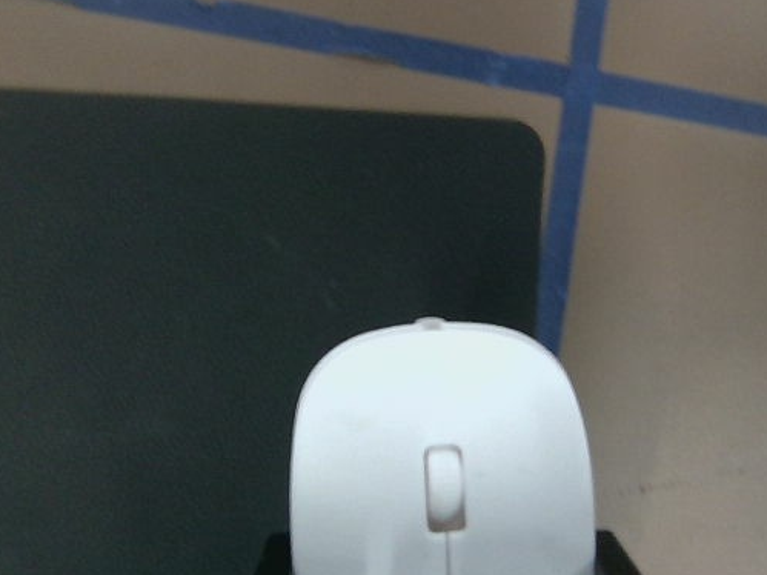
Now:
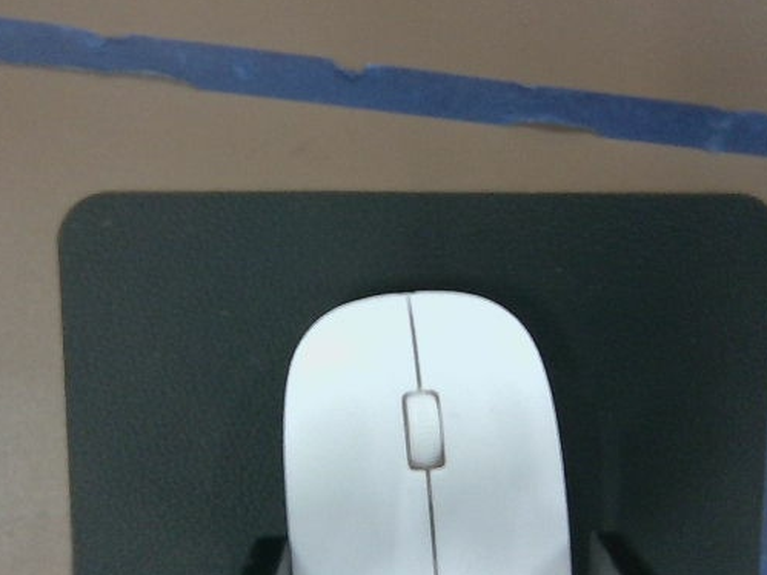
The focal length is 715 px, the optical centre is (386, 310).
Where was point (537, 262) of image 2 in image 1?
[351, 164]
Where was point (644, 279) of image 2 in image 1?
[437, 183]
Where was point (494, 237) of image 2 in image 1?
[316, 142]
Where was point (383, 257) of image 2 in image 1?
[226, 153]
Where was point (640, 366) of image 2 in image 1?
[432, 253]
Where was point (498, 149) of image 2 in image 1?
[322, 73]
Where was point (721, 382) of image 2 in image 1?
[497, 269]
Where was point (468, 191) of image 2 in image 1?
[296, 105]
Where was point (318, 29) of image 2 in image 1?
out of view
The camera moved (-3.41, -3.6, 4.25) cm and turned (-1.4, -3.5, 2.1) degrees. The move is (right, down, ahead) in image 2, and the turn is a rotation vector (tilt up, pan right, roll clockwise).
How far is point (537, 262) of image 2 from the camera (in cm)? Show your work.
In image 1: (351, 164)
Lens distortion: small
With the camera's turn undone = (351, 164) rotated by (1.4, 3.5, -2.1) degrees = (389, 147)
Shift in x = 389 - 537 = -148 px
Pixels from centre = 389 - 386 = 3 px
Depth = (focal length × move right - pixels from centre × move ahead) / shift = (715 × (-3.41) - 3 × 4.25) / (-148) = (-2438.15 - 12.75) / (-148) = -2450.9 / (-148) = 16.6 cm
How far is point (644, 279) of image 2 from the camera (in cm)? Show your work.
In image 1: (437, 183)
Lens distortion: small
With the camera's turn undone = (437, 183) rotated by (1.4, 3.5, -2.1) degrees = (476, 161)
Shift in x = 476 - 644 = -168 px
Pixels from centre = 476 - 386 = 90 px
Depth = (focal length × move right - pixels from centre × move ahead) / shift = (715 × (-3.41) - 90 × 4.25) / (-168) = (-2438.15 - 382.5) / (-168) = -2820.65 / (-168) = 16.8 cm
